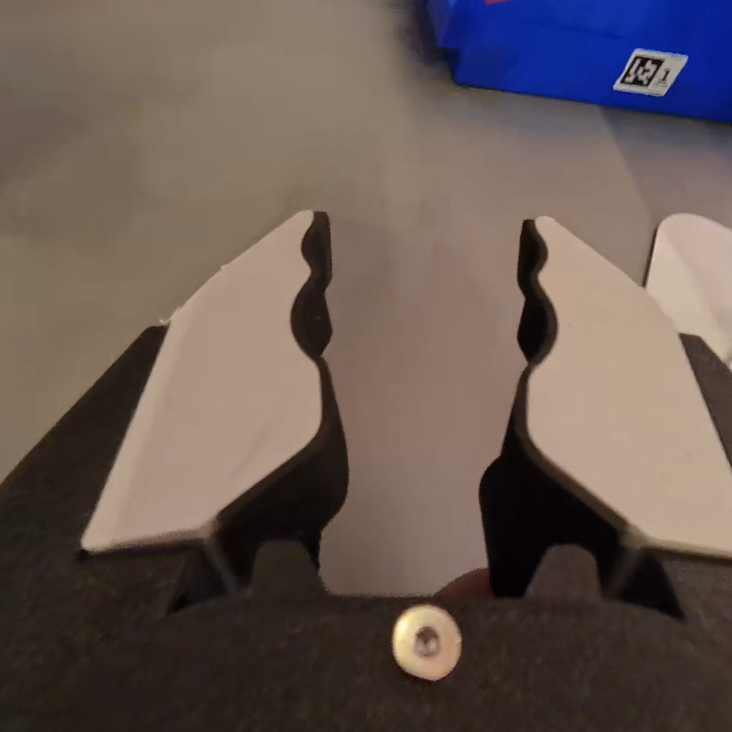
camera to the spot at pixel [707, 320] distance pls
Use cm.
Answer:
25.2 cm
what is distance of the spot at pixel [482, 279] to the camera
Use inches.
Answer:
9.8 in
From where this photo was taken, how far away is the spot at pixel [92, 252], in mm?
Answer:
225 mm
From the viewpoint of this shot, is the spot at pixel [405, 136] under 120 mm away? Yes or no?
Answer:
no
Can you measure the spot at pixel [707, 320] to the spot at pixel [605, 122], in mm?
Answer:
162 mm
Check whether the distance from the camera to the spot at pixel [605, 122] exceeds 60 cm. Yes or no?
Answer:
no
